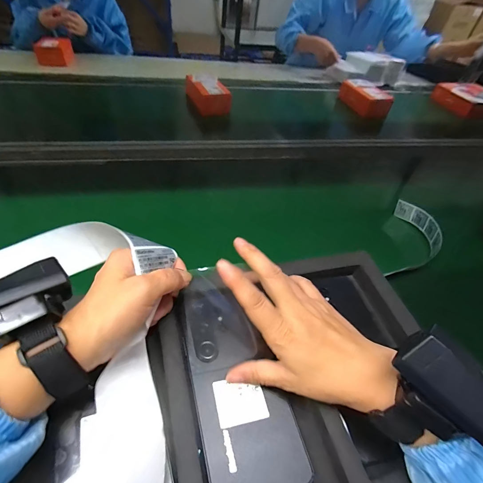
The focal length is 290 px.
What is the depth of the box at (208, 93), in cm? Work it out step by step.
Edge pixels: (186, 94), (231, 94)
Physical size ~ 15.1 cm
Size in pixels = 231 - 186 = 45 px
Depth = focal length * physical size / size in pixels = 290 * 15.1 / 45 = 97.3 cm
